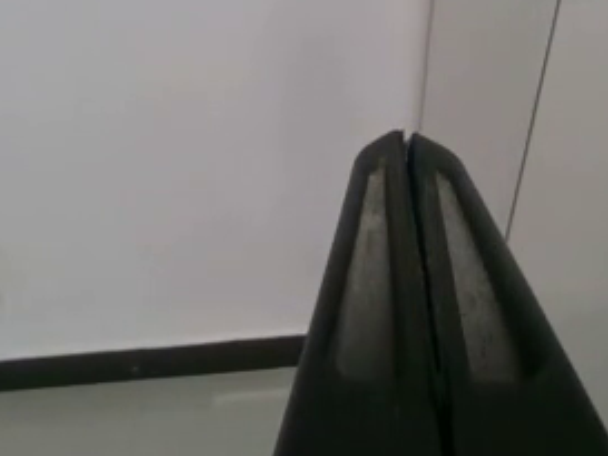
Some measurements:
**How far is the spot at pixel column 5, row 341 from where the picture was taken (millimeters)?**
869

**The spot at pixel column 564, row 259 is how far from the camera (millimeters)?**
508

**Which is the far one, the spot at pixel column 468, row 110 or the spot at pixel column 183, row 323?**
spot at pixel column 183, row 323

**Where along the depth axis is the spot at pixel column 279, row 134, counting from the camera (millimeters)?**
704

